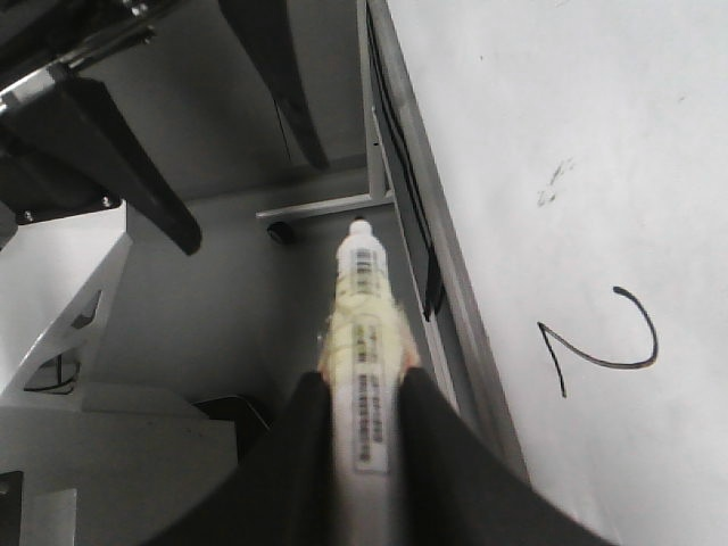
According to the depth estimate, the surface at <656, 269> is 247 mm from the camera.
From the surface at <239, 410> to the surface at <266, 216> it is 498 mm.
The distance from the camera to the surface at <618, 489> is 252 mm.
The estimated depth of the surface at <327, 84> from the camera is 1115 mm.
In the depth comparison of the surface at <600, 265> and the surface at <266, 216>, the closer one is the surface at <600, 265>.
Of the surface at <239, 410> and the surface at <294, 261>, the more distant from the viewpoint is the surface at <294, 261>.
